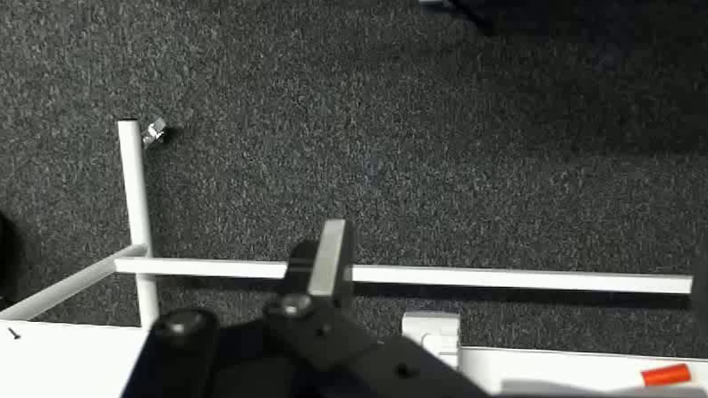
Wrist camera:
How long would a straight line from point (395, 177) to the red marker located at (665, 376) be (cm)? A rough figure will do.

Straight line: 76 cm.

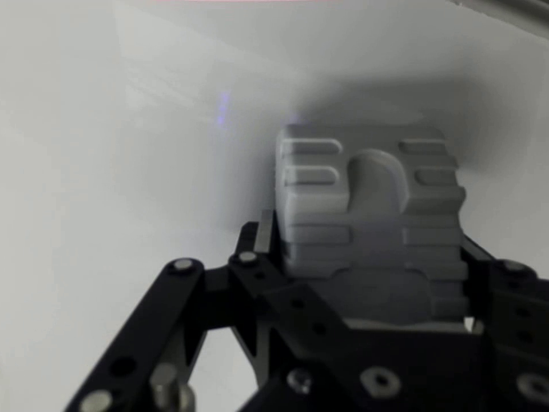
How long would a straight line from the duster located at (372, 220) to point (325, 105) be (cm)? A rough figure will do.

Straight line: 6 cm.

